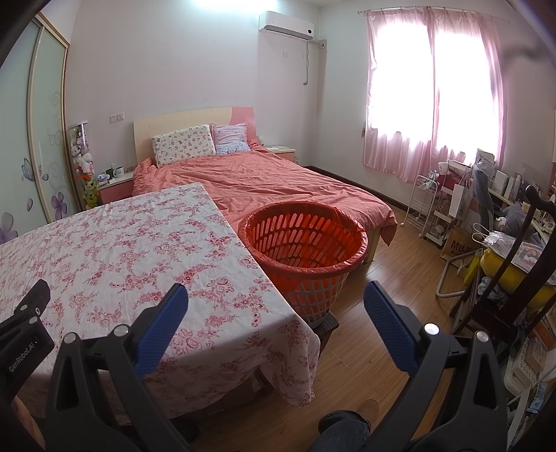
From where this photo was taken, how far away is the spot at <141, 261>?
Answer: 0.33 metres
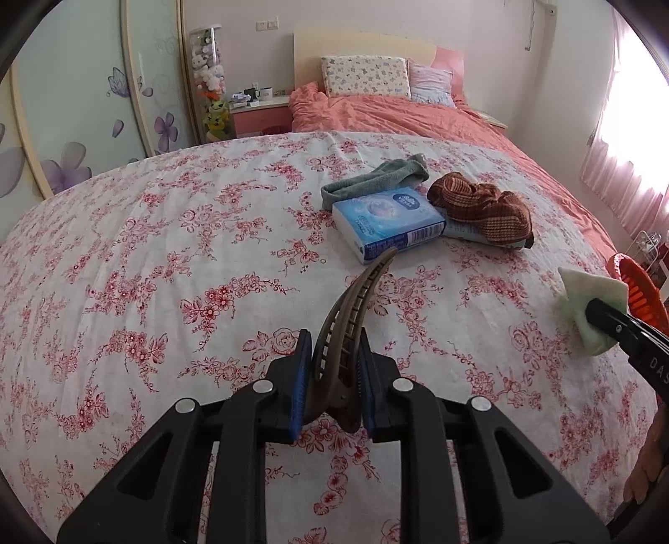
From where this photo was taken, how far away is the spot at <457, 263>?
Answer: 0.18 metres
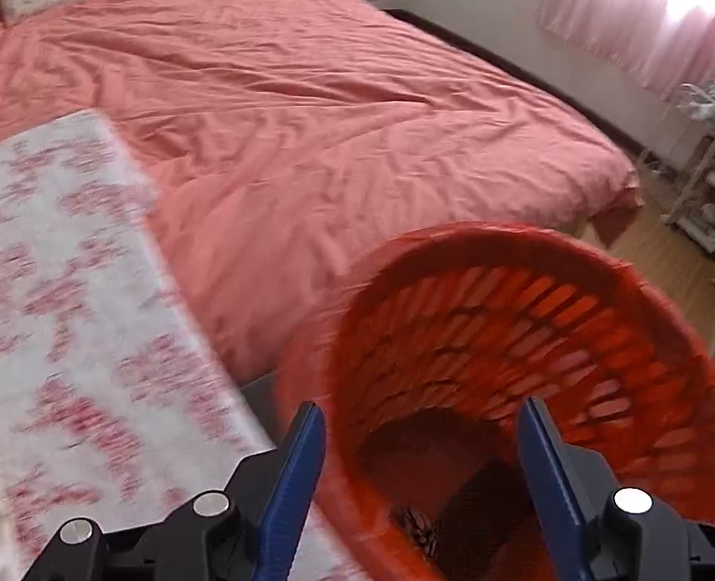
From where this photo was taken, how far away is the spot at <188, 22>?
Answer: 1.23 metres
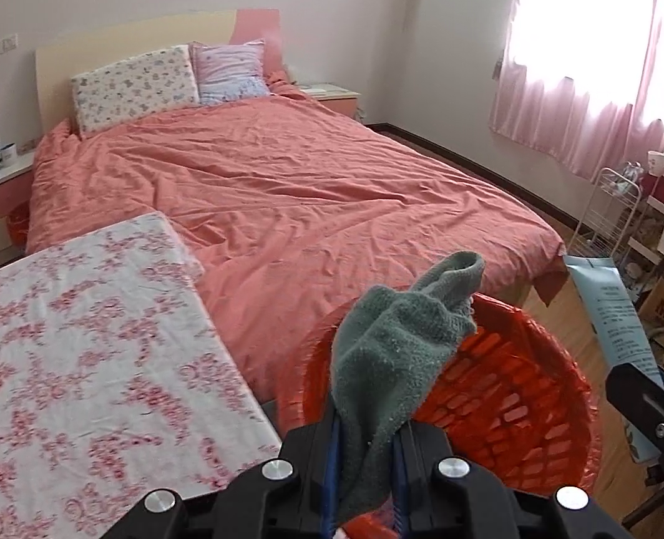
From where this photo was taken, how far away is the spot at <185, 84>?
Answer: 1.79 metres
